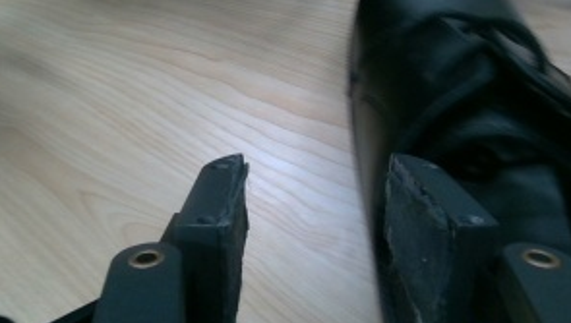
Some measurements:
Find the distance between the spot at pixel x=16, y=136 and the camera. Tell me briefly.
It's roughly 12.6 in from the lens.
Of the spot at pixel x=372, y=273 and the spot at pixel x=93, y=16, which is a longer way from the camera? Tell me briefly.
The spot at pixel x=93, y=16, by depth.
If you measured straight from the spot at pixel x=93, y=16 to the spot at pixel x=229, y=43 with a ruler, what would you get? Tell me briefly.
About 6.1 in apart.
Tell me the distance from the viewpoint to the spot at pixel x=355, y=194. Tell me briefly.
Looks like 8.7 in.
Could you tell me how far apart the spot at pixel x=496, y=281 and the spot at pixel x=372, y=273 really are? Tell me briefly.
Roughly 5.2 in.
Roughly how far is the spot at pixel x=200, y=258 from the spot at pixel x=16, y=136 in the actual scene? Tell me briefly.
approx 12.3 in
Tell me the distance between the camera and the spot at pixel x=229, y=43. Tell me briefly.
Close to 12.1 in.
